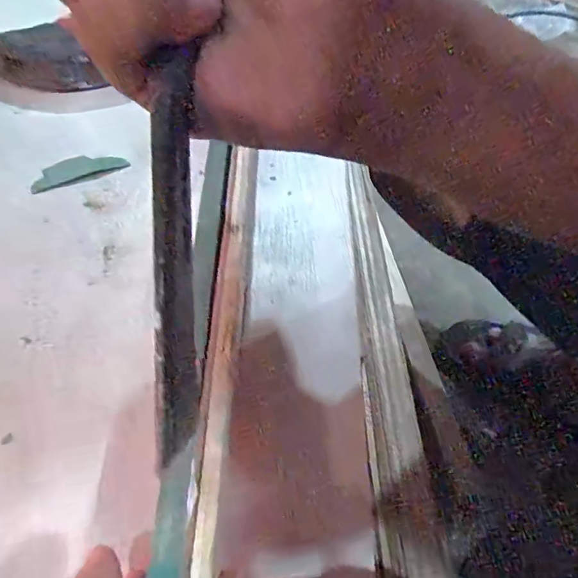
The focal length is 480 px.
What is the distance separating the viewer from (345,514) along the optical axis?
0.179m

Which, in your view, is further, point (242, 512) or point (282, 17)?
point (242, 512)

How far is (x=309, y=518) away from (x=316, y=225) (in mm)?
129

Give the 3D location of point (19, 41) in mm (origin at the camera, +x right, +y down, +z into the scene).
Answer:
(-168, -154, 296)

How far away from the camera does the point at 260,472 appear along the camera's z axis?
7.32 inches

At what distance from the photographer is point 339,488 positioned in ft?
0.610

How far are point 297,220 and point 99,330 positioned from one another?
4.10 inches

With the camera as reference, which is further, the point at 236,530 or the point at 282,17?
the point at 236,530

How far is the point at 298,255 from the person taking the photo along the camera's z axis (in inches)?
9.09

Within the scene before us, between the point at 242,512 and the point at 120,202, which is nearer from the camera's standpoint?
the point at 242,512

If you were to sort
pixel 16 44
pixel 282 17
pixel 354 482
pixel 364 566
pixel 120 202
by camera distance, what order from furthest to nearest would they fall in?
pixel 16 44, pixel 120 202, pixel 354 482, pixel 364 566, pixel 282 17

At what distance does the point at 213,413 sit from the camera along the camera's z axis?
0.161m

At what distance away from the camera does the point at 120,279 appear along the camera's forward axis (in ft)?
0.745

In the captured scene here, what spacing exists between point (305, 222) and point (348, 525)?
0.132m

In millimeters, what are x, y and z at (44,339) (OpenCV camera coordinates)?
(-107, 22, 207)

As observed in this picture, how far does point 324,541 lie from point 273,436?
0.043m

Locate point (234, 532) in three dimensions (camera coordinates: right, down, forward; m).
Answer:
(-0.020, 0.088, 0.172)

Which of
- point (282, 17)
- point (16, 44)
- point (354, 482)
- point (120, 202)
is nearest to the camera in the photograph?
point (282, 17)

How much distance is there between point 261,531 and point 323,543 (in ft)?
0.076

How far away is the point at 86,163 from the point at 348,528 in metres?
0.226

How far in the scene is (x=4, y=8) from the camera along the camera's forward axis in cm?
37.5

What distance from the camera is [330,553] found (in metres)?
0.170

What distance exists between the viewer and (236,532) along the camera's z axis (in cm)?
17.2
